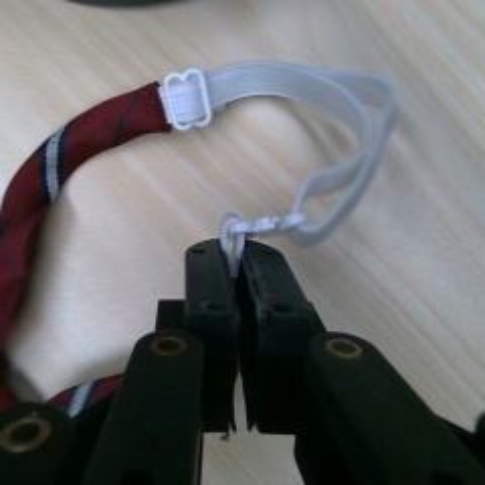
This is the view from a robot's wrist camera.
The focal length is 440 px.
Would you mind estimating how wide the white plastic clasp at <184, 93> is?
a. 2.3 centimetres b. 1.3 centimetres
Answer:
b.
Give me the range from the camera to the white plastic clasp at <184, 93>.
a. 12.4 centimetres b. 22.9 centimetres c. 77.2 centimetres d. 42.0 centimetres
Answer:
a.
